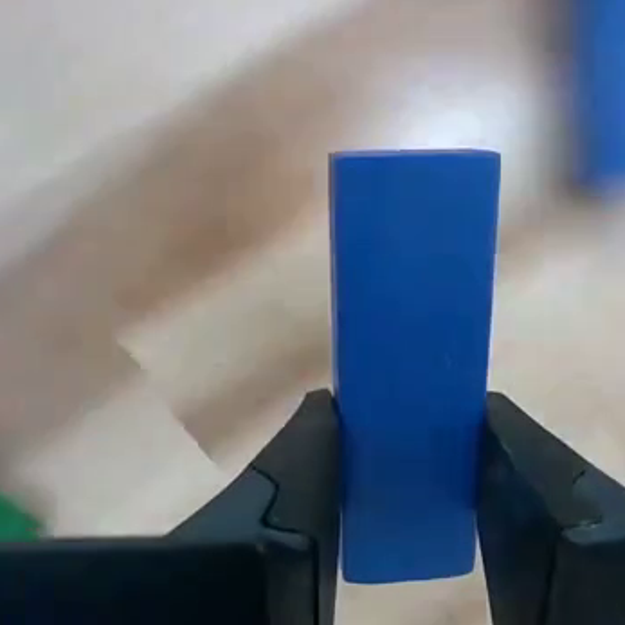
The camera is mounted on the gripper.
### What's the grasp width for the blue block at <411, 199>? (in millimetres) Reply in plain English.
The width of the blue block at <411, 199> is 23 mm.

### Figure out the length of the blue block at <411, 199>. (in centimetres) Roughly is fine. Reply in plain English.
The estimate for the length of the blue block at <411, 199> is 7 cm.

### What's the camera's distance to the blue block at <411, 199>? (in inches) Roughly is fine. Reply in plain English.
The blue block at <411, 199> sits 3 in from the camera.

